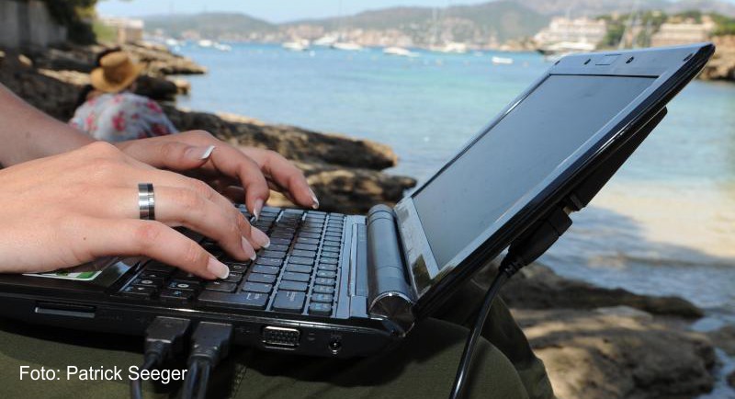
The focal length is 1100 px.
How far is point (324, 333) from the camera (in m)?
0.480
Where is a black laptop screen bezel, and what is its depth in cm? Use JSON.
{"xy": [560, 184], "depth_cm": 49.0}
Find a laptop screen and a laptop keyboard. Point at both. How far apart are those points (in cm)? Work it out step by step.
Laptop screen: pixel (518, 157), depth ~ 59.0 cm
Laptop keyboard: pixel (265, 277), depth ~ 54.3 cm
Gap across the image ~ 14.4 cm
Depth gap = 59.0 - 54.3 = 4.7 cm
Straight-line distance = sqrt(gap across the image**2 + depth gap**2) = sqrt(14.4**2 + 4.7**2) = 15.1 cm
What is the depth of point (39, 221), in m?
0.496
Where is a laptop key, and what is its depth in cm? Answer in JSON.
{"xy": [234, 300], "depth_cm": 49.4}
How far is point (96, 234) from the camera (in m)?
0.491
